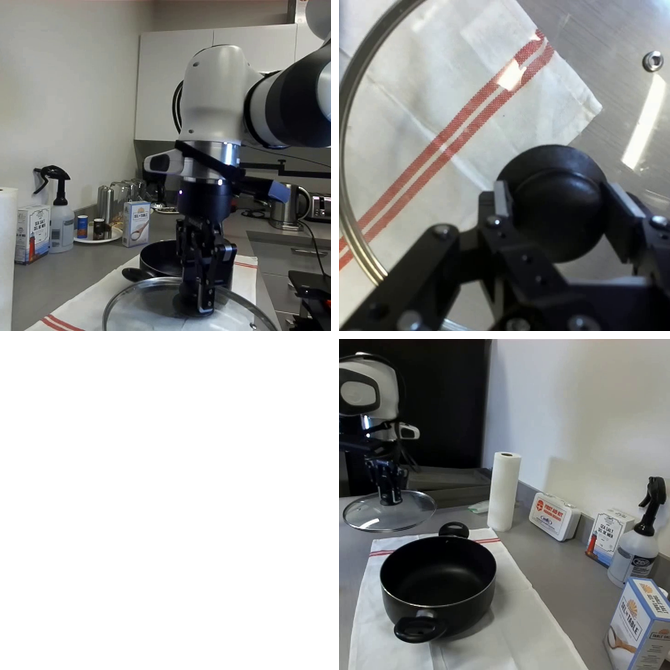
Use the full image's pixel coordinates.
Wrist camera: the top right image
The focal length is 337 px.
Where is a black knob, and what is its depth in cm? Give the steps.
Pixel: (557, 216)
Edges: (541, 146), (578, 257)
Apparent span = sqrt((578 - 541)^2 + (257 - 146)^2) = 117 px
Actual span ≈ 5.6 cm
Distance = focal length * actual span / apparent span = 337 * 5.6 / 117 = 16.1 cm
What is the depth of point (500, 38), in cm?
29.0
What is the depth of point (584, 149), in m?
0.326
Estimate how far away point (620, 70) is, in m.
0.303
